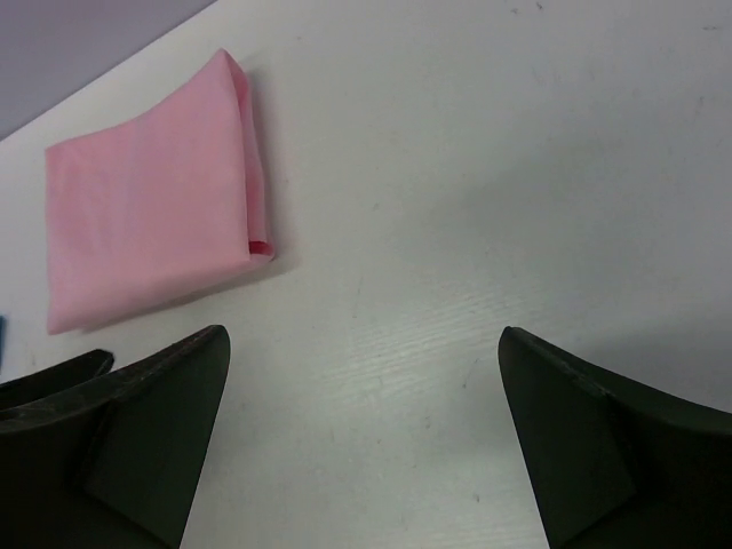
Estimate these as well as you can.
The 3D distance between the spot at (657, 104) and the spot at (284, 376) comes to 31.0cm.
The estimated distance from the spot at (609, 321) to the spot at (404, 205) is 15.3cm.
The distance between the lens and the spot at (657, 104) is 27.3cm.
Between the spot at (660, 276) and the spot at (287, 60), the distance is 33.2cm.
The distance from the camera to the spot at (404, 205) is 32.8cm.
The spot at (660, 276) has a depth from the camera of 25.8cm.
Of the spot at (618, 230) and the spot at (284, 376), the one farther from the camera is the spot at (284, 376).
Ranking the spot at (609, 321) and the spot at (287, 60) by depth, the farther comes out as the spot at (287, 60).
